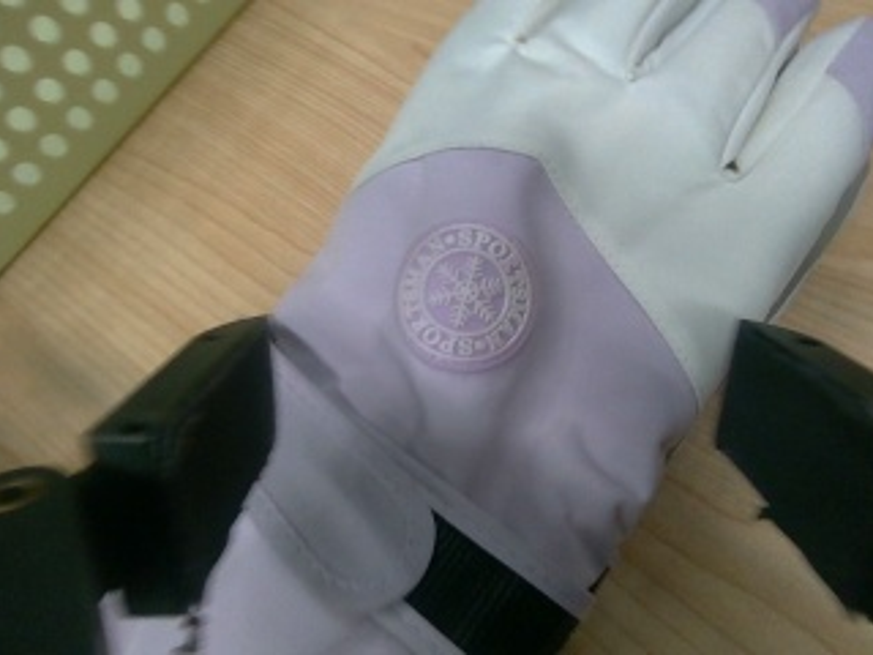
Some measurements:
> To get the glove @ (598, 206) more centred, should the arm rotate the camera a bit left?
No.
> To nest the round lilac embossed badge onto the glove, which horizontal direction must the round lilac embossed badge move as the camera sees it: right or left?
Right.
